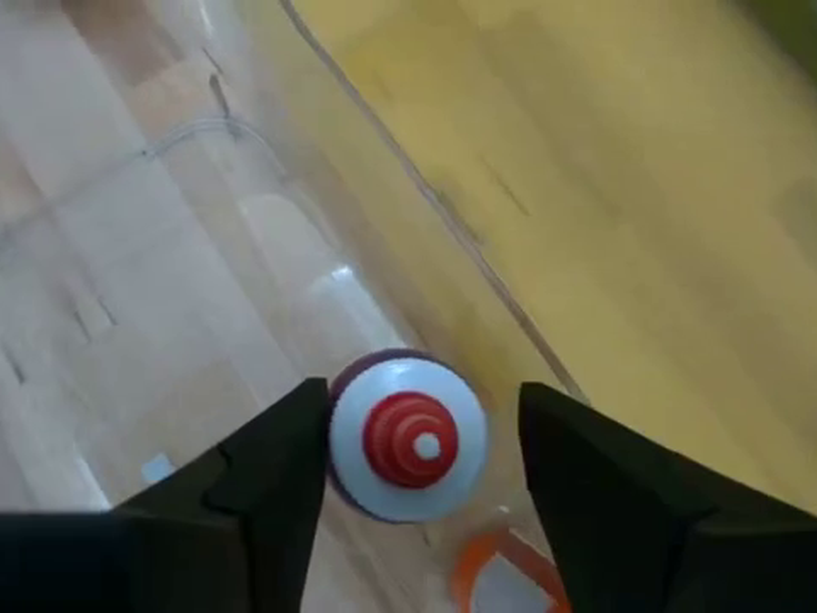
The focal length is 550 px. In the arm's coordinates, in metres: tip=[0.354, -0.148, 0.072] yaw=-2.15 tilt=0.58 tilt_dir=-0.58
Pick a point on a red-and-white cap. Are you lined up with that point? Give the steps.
Red-and-white cap: pixel (407, 436)
Spot straight below the gripper: (427, 403)
Error right in the picture ≈ -0.005 m
Error up in the picture ≈ -0.007 m
Picture right, in the arm's axes = (cos(yaw), sin(yaw)) = (cos(-2.15), sin(-2.15)) = (-0.547, -0.837)
Picture up, in the arm's axes = (-sin(yaw), cos(yaw)) = (0.837, -0.547)
Move = error right * picture right + error up * picture up = -0.005 * (-0.547, -0.837) + (-0.007) * (0.837, -0.547) = (-0.003, 0.008) m
Target = tip + move = (0.354, -0.148) + (-0.003, 0.008) = (0.351, -0.140) m
Length of the move = sqrt((-0.003)^2 + 0.008^2) = 0.009 m
Lined up (within 0.02 m)? 0.009 < 0.02, so yes
